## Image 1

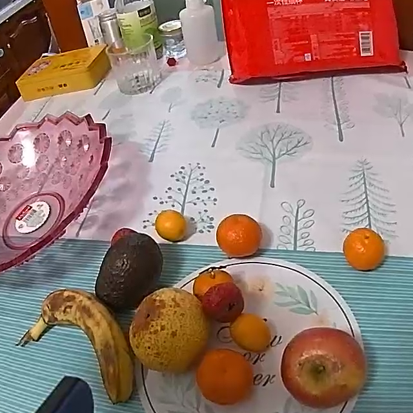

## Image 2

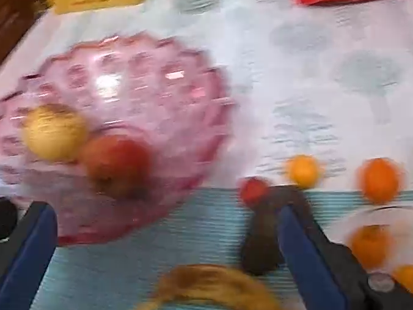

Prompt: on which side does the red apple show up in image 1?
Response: right

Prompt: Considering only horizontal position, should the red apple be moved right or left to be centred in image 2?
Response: right

